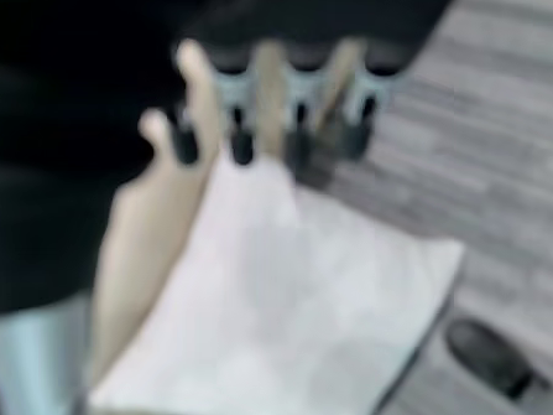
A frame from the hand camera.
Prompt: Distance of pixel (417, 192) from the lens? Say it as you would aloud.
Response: sixty-six centimetres

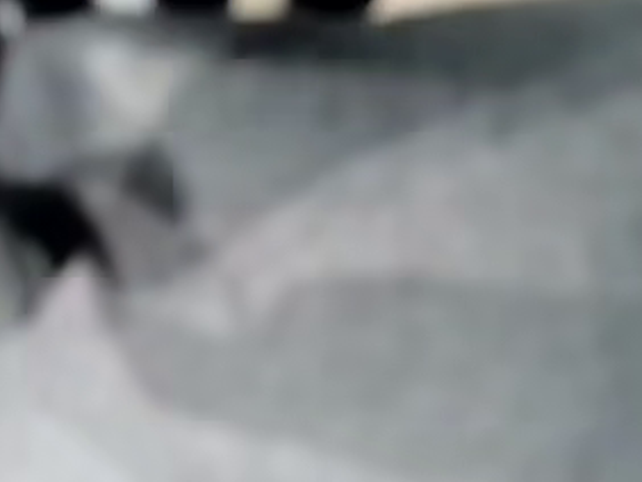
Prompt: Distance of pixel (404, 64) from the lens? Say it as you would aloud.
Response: twelve centimetres

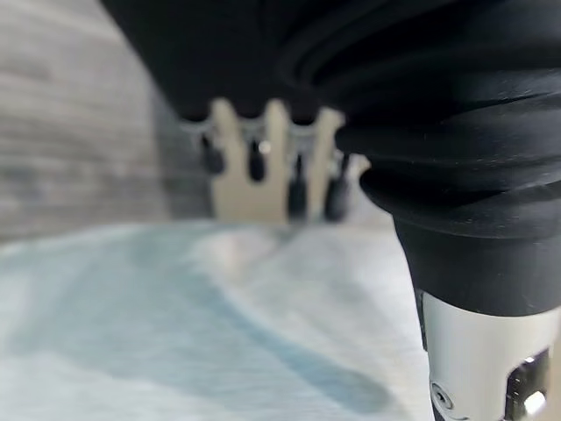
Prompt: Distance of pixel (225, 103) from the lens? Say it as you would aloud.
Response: ten centimetres

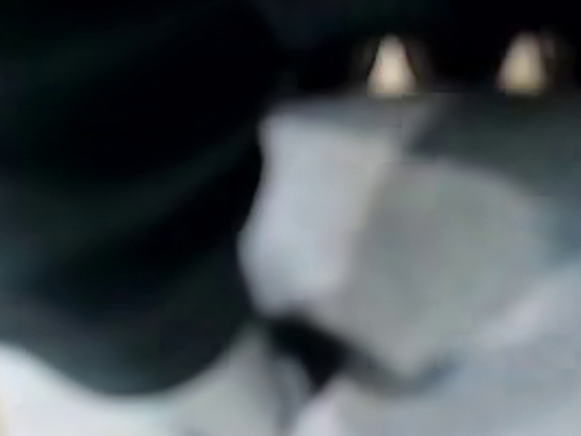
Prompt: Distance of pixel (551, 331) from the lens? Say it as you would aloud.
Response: twelve centimetres

